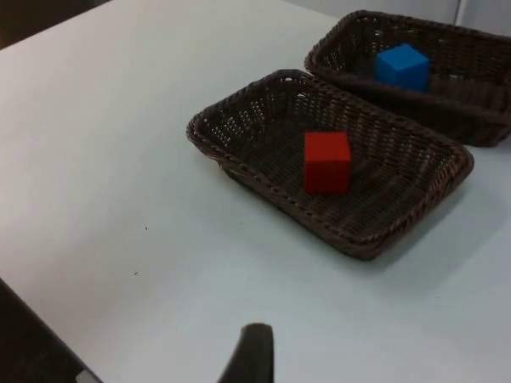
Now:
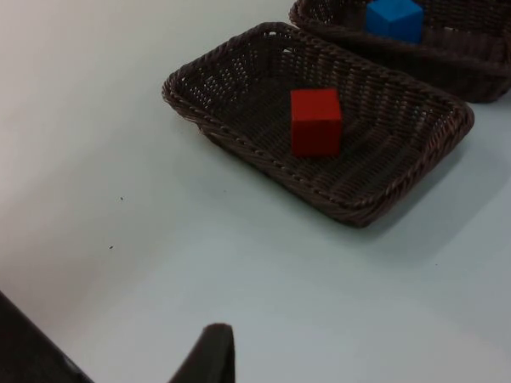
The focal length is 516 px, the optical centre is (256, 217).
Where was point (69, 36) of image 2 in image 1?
[99, 77]
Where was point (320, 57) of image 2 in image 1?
[332, 102]
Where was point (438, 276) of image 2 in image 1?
[439, 308]
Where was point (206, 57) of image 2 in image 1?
[227, 100]
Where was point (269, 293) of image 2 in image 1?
[281, 320]
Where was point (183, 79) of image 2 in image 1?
[205, 120]
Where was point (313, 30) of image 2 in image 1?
[326, 78]
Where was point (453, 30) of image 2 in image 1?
[458, 77]
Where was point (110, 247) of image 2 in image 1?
[134, 273]
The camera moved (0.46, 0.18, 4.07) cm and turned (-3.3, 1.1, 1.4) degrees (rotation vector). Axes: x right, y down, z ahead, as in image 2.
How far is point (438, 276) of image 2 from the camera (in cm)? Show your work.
Same point in image 1: (439, 308)
Lens distortion: small
With the camera's turn undone = (439, 308) rotated by (3.3, -1.1, -1.4) degrees = (428, 273)
Parallax in x = 428 - 438 = -10 px
Pixels from centre = 428 - 256 = 172 px
Depth = (focal length * move right - pixels from centre * move ahead) / parallax = (516 * 0.46 - 172 * 4.07) / (-10) = (237.36 - 700.04) / (-10) = -462.68 / (-10) = 46.3 cm
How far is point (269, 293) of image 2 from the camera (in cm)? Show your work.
Same point in image 1: (281, 320)
Lens distortion: small
With the camera's turn undone = (281, 320) rotated by (3.3, -1.1, -1.4) degrees = (273, 289)
Parallax in x = 273 - 269 = 4 px, too small to triangulate
Depth: about 45.7 cm
